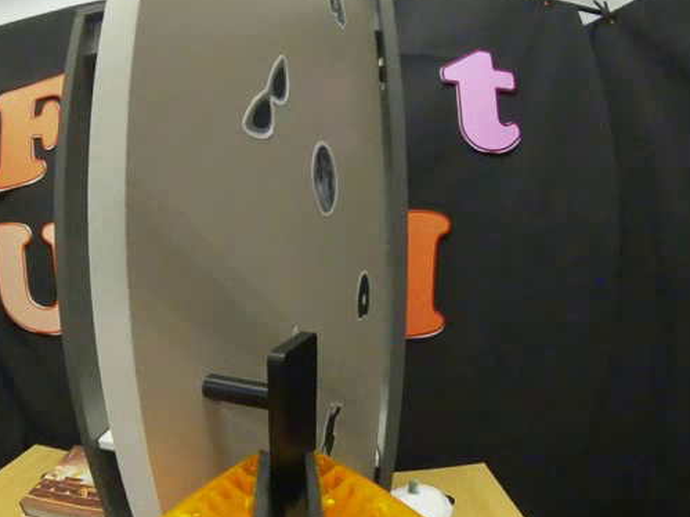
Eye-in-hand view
Check whether the distance from the camera to point (586, 477) is below 60 centimeters. Return a boolean.
Answer: true
Check whether the distance from the camera to point (562, 440) is below 20 centimeters. Return a boolean.
Answer: false
Check whether the distance from the camera to point (556, 484) is below 30 centimeters. Return a boolean.
Answer: false
Check whether the distance from the camera to point (434, 195) is below 93 centimeters. Return a boolean.
Answer: true
Check whether the distance from the camera to point (2, 31) is below 140 centimeters. Return a boolean.
Answer: true
